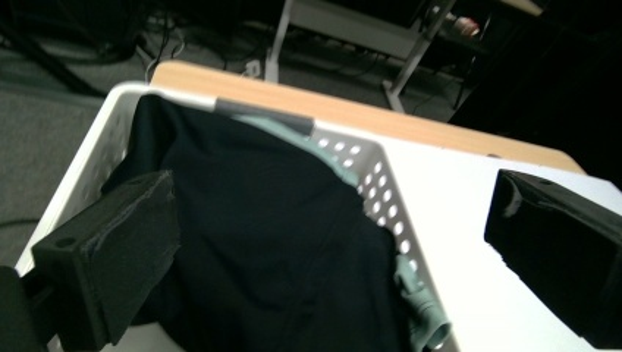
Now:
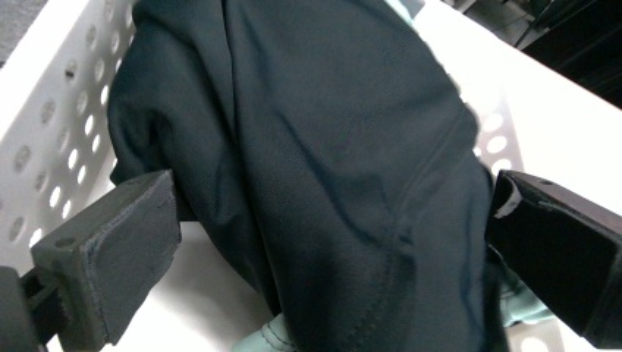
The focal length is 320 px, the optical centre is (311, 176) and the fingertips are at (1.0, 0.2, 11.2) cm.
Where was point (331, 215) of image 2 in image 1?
[242, 301]
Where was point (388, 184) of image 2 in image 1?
[293, 264]
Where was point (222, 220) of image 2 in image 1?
[171, 314]
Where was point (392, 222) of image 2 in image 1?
[295, 292]
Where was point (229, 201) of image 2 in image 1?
[174, 300]
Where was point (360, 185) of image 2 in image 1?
[270, 270]
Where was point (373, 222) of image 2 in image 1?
[278, 295]
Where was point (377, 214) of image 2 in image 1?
[282, 289]
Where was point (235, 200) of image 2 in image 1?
[177, 299]
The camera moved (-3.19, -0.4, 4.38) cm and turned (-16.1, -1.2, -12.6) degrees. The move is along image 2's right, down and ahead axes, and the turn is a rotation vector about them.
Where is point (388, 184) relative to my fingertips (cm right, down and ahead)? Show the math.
Match in image 1: (293, 264)
Lens distortion: small
Corrected for the turn = (293, 264) rotated by (16.1, 1.2, 12.6) degrees = (292, 168)
Disparity in x = 292 - 388 = -96 px
Pixels from centre = 292 - 311 = -19 px
Depth = (focal length · move right - pixels from centre · move ahead) / disparity = (320 · (-3.19) - (-19) · 4.38) / (-96) = (-1020.8 - (-83.22)) / (-96) = -937.58 / (-96) = 9.8 cm
Right of the camera = (x - centre x) · depth / focal length = (388 - 311) · 9.8 / 320 = 2.4 cm
Down from the camera = (y - centre y) · depth / focal length = (184 - 176) · 9.8 / 320 = 0.2 cm
Offset = (right, down, depth) - fingertips = (2.4, 0.2, 9.8) - (1.0, 0.2, 11.2) = (1.4, 0.0, -1.4) cm
Would closing now pinch that exact spot? yes
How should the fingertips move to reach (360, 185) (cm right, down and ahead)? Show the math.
Match in image 1: (270, 270)
Lens distortion: small
Corrected for the turn = (270, 270) rotated by (16.1, 1.2, 12.6) degrees = (269, 168)
Disparity in x = 269 - 360 = -91 px
Pixels from centre = 269 - 311 = -42 px
Depth = (focal length · move right - pixels from centre · move ahead) / disparity = (320 · (-3.19) - (-42) · 4.38) / (-91) = (-1020.8 - (-183.96)) / (-91) = -836.84 / (-91) = 9.2 cm
Right of the camera = (x - centre x) · depth / focal length = (360 - 311) · 9.2 / 320 = 1.4 cm
Down from the camera = (y - centre y) · depth / focal length = (185 - 176) · 9.2 / 320 = 0.3 cm
Offset = (right, down, depth) - fingertips = (1.4, 0.3, 9.2) - (1.0, 0.2, 11.2) = (0.4, 0.1, -2.0) cm
Would closing now pinch that exact spot? yes
